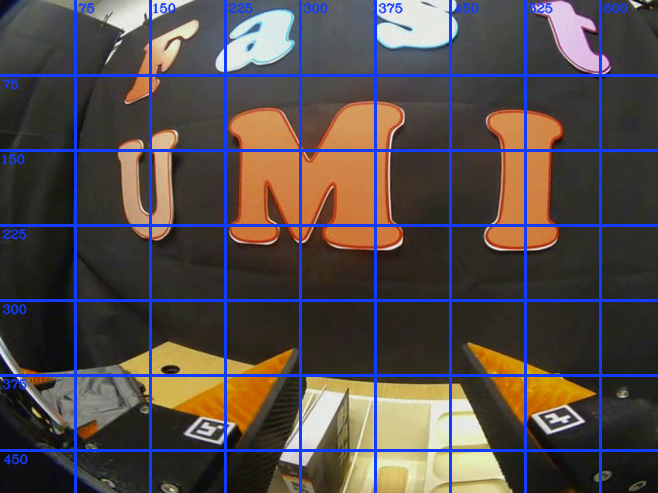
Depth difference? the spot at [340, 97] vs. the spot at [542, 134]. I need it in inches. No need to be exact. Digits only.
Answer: 4
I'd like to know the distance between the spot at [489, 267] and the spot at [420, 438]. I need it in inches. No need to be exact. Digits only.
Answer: 14
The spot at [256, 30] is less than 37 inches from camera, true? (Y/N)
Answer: Y.
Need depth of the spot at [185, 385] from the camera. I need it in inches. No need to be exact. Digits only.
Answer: 25
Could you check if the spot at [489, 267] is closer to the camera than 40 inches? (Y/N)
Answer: Y.
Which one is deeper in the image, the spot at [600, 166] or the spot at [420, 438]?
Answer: spot at [600, 166]
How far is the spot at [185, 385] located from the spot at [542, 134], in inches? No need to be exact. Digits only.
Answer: 39
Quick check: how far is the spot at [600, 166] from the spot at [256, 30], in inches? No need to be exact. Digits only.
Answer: 34
